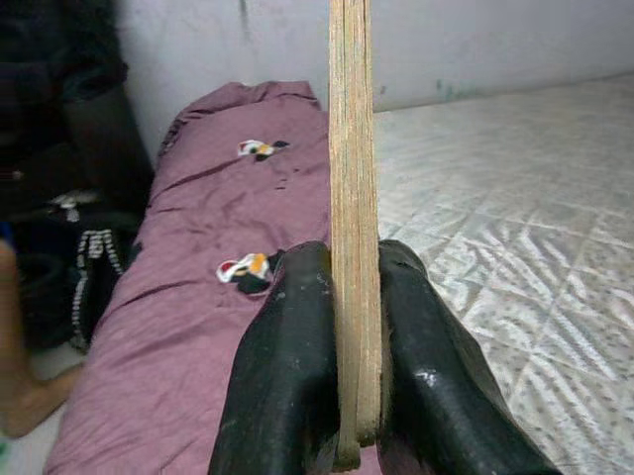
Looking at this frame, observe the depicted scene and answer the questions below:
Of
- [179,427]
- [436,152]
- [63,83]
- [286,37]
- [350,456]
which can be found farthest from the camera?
[286,37]

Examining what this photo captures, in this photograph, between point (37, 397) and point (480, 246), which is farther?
point (37, 397)

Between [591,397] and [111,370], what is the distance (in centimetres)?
58.1

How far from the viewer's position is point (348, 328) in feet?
0.232

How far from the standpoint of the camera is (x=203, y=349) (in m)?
0.527

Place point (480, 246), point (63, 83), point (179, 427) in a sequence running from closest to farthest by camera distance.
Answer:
point (179, 427), point (480, 246), point (63, 83)

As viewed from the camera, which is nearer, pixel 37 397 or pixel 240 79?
pixel 37 397

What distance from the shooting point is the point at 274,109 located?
113.2 cm

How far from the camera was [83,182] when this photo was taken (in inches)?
37.60

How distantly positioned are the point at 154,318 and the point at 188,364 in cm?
12.2

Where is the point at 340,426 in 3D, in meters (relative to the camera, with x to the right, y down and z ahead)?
(0.004, 0.032, 0.067)

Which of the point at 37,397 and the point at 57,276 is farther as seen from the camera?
the point at 57,276

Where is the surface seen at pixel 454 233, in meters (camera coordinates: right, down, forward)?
(0.241, -0.006, 0.716)

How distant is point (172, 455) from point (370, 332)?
43.4cm

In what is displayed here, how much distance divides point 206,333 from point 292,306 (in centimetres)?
51.6

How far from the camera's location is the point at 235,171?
3.117 ft

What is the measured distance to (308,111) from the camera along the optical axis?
112.5cm

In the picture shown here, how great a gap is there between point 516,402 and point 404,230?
1.182ft

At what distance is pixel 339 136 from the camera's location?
8.8cm

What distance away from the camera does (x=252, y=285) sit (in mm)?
611

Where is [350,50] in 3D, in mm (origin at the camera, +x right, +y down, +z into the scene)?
(7, -42, 91)

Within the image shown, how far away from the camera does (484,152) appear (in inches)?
38.03

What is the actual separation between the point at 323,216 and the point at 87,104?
61.8 cm
